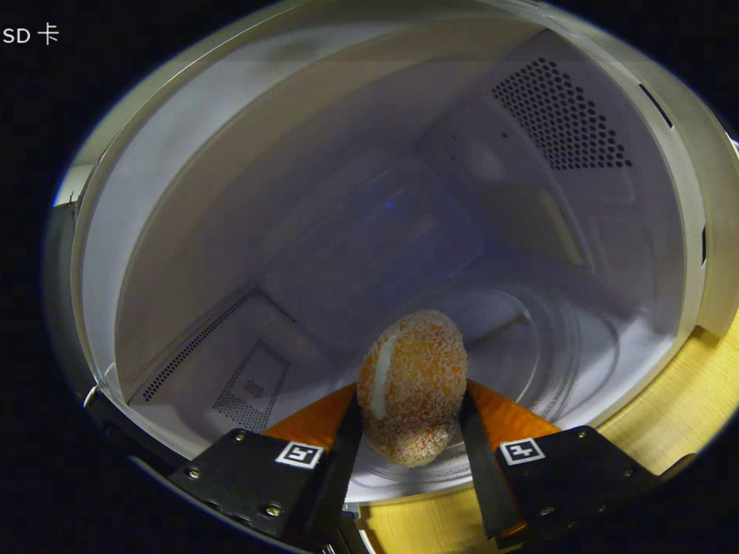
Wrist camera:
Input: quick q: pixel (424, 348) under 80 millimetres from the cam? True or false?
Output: False.
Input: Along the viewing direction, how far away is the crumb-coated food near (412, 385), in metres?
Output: 0.103 metres.
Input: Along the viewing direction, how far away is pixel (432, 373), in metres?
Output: 0.104 metres.
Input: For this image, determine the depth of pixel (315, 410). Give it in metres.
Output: 0.105 metres.
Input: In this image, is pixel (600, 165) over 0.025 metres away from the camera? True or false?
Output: True.
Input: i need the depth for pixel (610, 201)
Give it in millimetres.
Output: 66 millimetres.
